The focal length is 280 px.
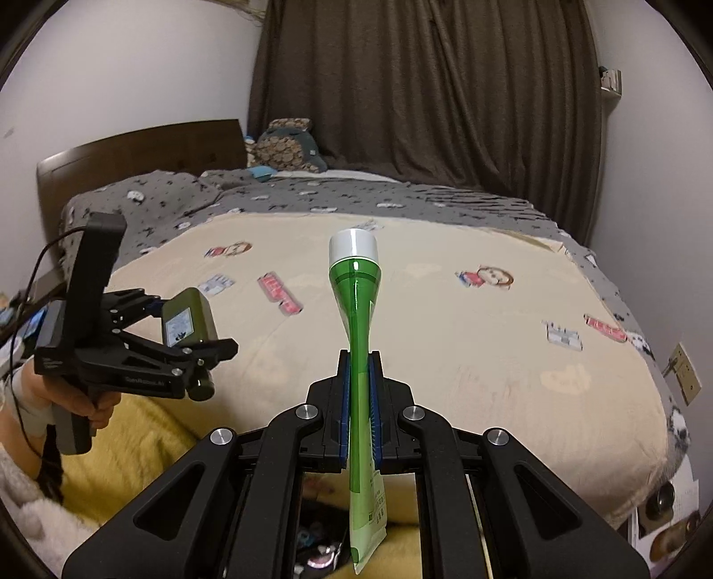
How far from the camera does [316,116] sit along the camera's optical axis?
1.648 meters

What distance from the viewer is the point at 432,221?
754 millimetres

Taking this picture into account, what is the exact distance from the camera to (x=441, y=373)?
0.284 meters

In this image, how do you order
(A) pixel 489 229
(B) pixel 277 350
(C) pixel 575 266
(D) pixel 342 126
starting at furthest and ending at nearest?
1. (D) pixel 342 126
2. (A) pixel 489 229
3. (C) pixel 575 266
4. (B) pixel 277 350

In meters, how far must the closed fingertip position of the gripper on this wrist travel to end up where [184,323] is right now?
0.156

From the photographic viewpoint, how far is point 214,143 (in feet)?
4.661

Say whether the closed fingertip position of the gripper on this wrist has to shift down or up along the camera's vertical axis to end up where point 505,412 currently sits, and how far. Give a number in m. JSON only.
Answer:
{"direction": "down", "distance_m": 0.085}

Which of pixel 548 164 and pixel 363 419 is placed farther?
pixel 548 164

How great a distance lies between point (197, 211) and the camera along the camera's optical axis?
985 millimetres

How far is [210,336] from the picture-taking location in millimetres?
196

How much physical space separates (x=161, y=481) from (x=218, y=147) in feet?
6.333

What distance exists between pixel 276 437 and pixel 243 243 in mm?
654

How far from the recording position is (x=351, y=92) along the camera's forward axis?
146.7 centimetres

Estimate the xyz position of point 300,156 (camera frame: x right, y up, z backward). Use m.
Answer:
(-0.385, 0.938, -1.707)

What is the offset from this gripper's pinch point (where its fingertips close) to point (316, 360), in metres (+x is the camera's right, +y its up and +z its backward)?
(-0.047, -0.041, -0.180)

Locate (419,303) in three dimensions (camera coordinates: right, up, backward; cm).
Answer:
(9.5, -1.6, -40.4)

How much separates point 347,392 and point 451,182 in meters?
1.661

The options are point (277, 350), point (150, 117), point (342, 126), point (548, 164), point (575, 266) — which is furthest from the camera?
point (342, 126)

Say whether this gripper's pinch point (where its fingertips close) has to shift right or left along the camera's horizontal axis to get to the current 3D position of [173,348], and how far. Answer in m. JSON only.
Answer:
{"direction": "left", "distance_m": 0.126}

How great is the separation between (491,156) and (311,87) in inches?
51.80

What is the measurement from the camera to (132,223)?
0.746 m

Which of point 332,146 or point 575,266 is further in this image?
point 332,146

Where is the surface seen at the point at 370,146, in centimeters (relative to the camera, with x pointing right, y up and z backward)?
(9.2, 95.9, -161.6)

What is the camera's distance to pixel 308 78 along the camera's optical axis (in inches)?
59.13

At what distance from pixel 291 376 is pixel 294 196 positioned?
0.935 metres

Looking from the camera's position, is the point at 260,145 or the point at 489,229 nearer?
the point at 489,229

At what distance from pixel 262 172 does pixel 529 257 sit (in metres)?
1.515
